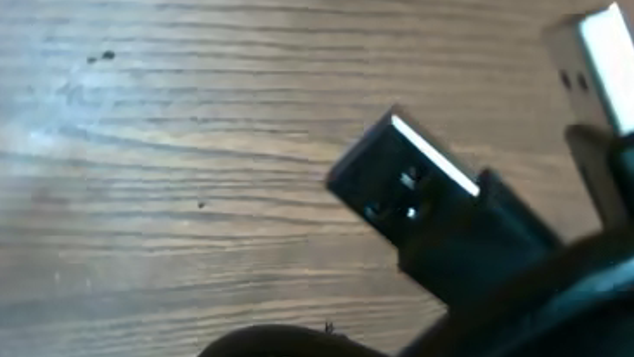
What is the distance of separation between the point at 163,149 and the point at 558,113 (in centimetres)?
28.7

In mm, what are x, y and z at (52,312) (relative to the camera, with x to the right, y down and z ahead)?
(-110, 56, 234)

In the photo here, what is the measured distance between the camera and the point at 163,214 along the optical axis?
258mm

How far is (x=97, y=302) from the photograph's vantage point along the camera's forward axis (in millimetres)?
244

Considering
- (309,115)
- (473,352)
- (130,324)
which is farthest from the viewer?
(309,115)

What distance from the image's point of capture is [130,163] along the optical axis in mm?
248

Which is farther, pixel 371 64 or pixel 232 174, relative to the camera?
pixel 371 64

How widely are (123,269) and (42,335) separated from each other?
0.041 m

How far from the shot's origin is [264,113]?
283 millimetres

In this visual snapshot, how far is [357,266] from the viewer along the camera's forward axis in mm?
316

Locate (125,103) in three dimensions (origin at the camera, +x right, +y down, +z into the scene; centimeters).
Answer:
(-8.5, -3.3, 24.6)

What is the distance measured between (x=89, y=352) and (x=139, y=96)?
4.46 inches

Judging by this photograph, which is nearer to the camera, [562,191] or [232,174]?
[232,174]

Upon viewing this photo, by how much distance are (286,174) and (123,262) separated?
9.0cm

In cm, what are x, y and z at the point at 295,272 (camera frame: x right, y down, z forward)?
(-1.1, 4.9, 29.5)

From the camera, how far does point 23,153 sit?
0.226 m

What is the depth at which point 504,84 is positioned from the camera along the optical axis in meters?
0.375

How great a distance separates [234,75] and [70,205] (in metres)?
0.096

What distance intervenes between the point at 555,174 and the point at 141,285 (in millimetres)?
297

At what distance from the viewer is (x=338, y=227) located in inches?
12.16

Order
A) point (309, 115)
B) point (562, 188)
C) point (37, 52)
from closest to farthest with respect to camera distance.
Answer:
point (37, 52)
point (309, 115)
point (562, 188)

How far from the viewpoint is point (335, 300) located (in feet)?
1.014

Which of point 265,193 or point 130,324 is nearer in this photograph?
point 130,324
